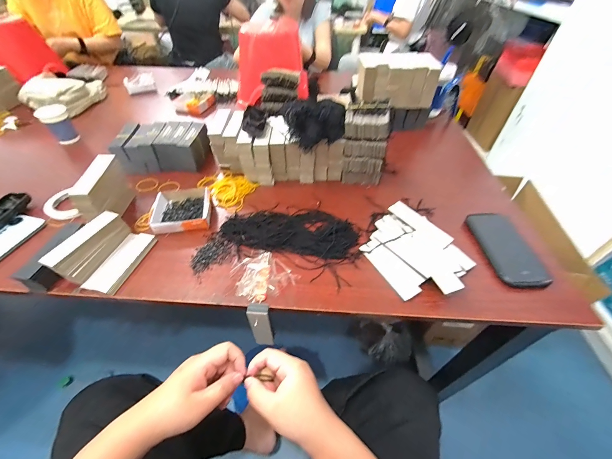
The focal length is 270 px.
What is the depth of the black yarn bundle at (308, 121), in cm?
57.2
